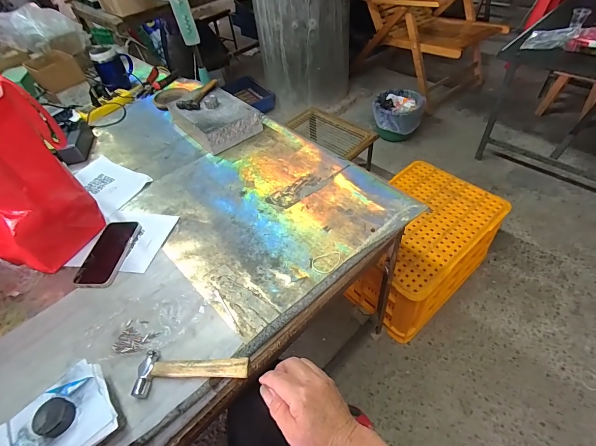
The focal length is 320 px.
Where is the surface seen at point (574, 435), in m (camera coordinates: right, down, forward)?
(0.666, 0.513, 0.780)

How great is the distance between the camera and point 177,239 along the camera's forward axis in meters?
0.61

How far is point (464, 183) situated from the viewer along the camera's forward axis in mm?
1026

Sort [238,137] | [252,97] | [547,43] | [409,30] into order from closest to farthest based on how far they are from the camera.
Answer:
[238,137], [547,43], [409,30], [252,97]

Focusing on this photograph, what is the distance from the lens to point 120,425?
402 mm

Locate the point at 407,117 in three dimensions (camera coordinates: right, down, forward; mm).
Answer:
(488, -471, 1446)

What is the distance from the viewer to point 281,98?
1.70m

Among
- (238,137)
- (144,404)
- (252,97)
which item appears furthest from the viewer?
(252,97)

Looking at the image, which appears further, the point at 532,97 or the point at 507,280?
the point at 532,97

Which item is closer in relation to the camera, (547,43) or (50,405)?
(50,405)

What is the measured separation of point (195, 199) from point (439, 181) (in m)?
0.77

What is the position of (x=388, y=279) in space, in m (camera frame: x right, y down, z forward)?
(0.215, 0.135, 0.773)

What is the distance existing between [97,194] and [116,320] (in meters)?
0.35

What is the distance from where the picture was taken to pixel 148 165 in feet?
2.54

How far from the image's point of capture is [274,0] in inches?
52.42

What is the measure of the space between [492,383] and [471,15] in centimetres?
172.4

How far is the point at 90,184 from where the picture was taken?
2.392 ft

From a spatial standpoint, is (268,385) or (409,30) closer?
(268,385)

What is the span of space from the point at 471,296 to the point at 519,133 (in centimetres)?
95.0

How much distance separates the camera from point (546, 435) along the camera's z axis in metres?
0.79

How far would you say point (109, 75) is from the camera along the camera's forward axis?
0.98 m

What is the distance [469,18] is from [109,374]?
6.778ft

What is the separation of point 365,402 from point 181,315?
2.068ft
